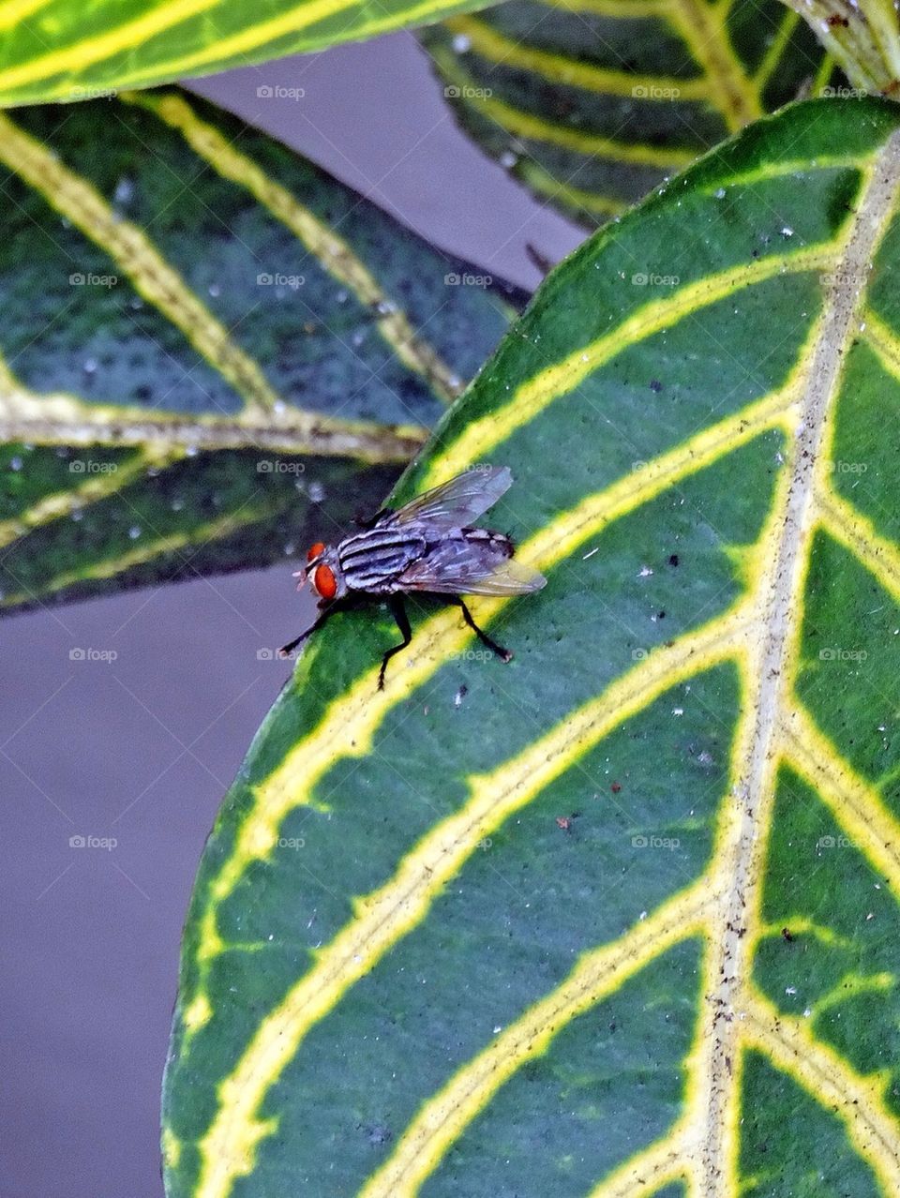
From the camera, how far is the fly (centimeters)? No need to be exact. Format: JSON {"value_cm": 10}
